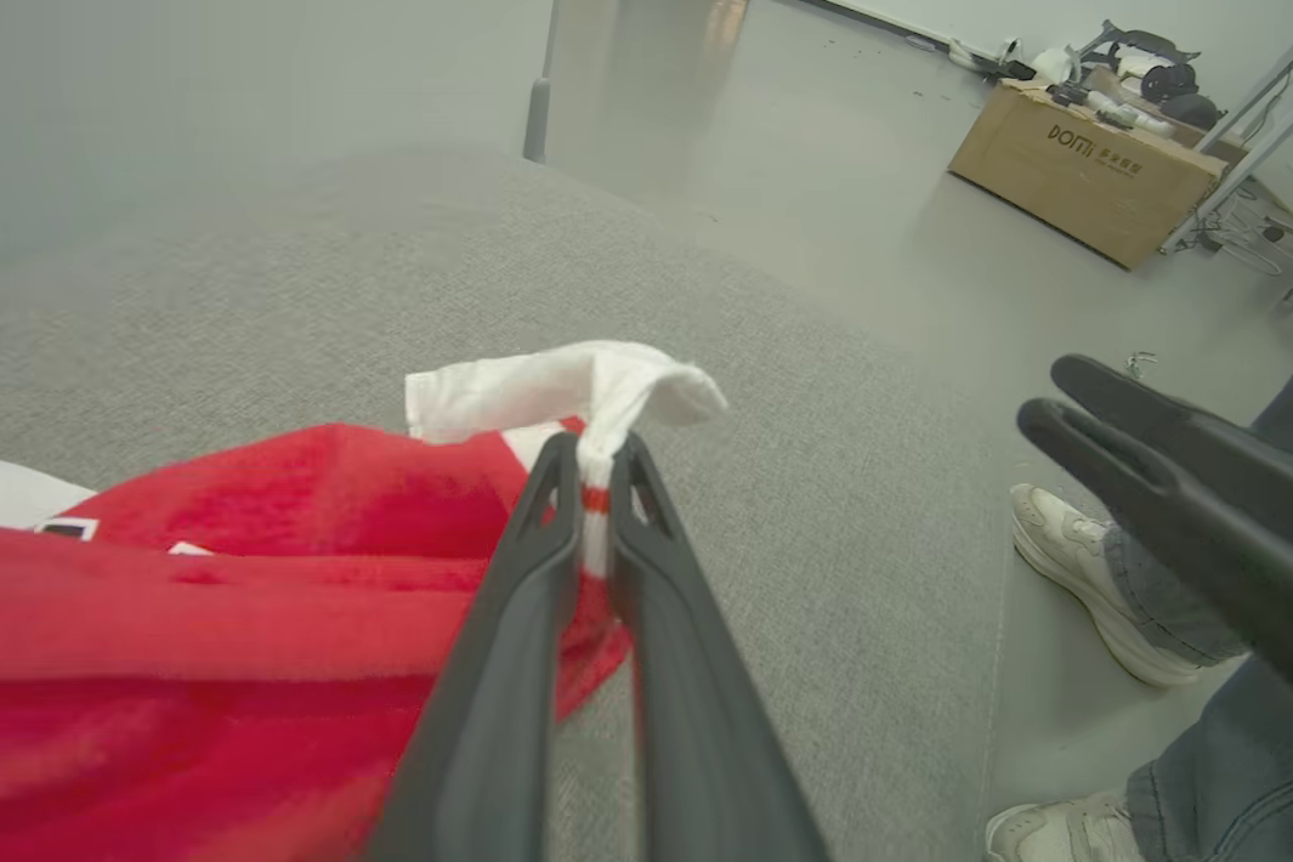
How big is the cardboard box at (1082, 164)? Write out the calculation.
Physical span ≈ 56.8 cm
Endpoints: (983, 110), (1184, 220)
Span in the image = √((1184 − 983)² + (220 − 110)²) = 229 px
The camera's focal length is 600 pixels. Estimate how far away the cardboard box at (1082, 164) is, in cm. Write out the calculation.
Distance from the camera = focal length × physical span ÷ span in the image = 600 × 56.8 ÷ 229 = 148.8 cm
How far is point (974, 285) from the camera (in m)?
1.32
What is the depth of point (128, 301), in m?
0.27
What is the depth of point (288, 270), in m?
0.30
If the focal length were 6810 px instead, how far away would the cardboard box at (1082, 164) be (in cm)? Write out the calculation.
Distance from the camera = focal length × physical span ÷ span in the image = 6810 × 56.8 ÷ 229 = 1689.1 cm
